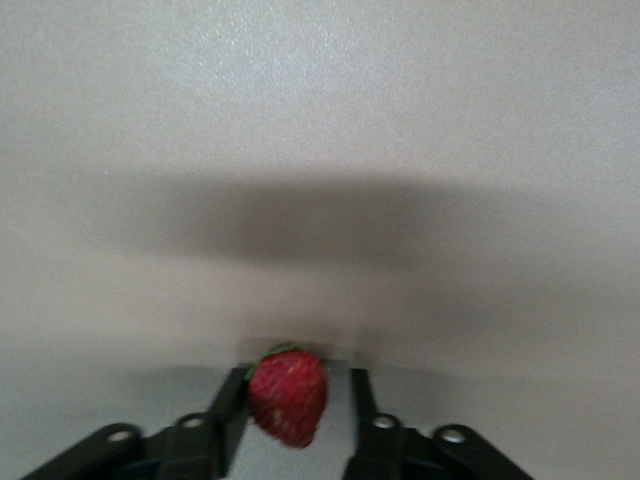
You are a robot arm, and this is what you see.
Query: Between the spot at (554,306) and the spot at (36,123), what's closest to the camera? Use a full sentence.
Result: When the spot at (554,306) and the spot at (36,123) are compared by distance to the camera, the closer is the spot at (36,123).
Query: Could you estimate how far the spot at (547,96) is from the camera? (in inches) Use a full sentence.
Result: The photo places the spot at (547,96) at a depth of 5.1 inches.
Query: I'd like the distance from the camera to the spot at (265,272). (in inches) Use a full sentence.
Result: The photo places the spot at (265,272) at a depth of 5.7 inches.
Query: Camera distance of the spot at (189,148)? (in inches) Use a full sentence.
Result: The estimated depth of the spot at (189,148) from the camera is 5.2 inches.
